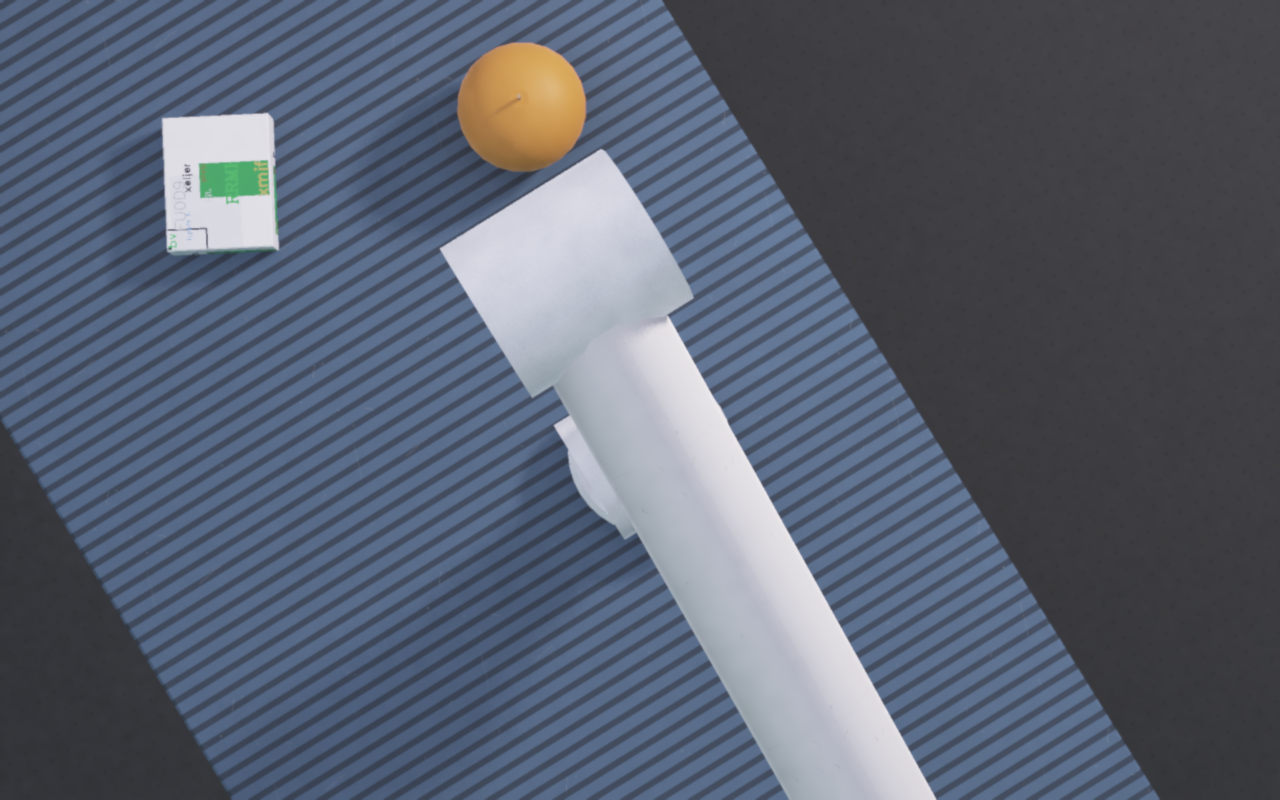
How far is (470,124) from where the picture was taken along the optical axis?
189.6 centimetres

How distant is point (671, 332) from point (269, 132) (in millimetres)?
634

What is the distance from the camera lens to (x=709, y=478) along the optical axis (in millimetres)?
1371

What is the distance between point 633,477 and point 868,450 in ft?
1.951

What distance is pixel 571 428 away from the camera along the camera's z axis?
1770 millimetres

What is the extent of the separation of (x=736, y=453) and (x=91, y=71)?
74.2 centimetres

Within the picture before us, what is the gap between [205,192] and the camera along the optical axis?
6.319ft

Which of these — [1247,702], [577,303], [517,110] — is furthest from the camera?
[1247,702]

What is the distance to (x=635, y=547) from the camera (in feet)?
6.374

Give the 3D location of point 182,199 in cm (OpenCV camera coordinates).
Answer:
(-29.6, -13.0, 192.6)

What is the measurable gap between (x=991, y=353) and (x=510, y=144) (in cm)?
82.6

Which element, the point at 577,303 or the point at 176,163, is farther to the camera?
the point at 176,163

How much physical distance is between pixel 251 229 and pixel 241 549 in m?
0.209

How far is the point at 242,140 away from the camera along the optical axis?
1.928 meters

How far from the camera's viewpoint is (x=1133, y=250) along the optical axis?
2611 millimetres

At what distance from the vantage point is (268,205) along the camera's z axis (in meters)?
1.926

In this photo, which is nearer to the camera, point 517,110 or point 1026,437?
point 517,110

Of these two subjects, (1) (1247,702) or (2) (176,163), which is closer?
(2) (176,163)

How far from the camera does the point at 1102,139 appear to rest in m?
2.616

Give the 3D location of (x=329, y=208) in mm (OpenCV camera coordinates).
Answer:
(-204, -126, 1954)

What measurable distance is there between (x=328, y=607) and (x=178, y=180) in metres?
0.294

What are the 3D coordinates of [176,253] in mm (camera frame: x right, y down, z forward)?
(-302, -95, 1939)

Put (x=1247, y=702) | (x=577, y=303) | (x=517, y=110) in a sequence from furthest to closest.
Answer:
1. (x=1247, y=702)
2. (x=517, y=110)
3. (x=577, y=303)
